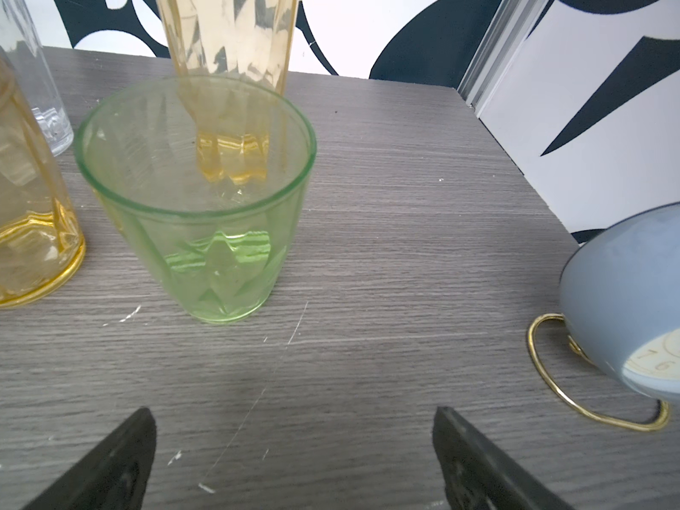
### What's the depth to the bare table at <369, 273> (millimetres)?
around 197 millimetres

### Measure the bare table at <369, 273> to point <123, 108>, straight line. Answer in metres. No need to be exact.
around 0.16 metres

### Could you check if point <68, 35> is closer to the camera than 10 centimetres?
no

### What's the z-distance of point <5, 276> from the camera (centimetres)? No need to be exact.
around 11 centimetres

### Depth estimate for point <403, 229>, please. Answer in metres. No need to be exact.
around 0.23 metres

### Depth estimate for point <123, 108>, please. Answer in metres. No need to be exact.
around 0.10 metres

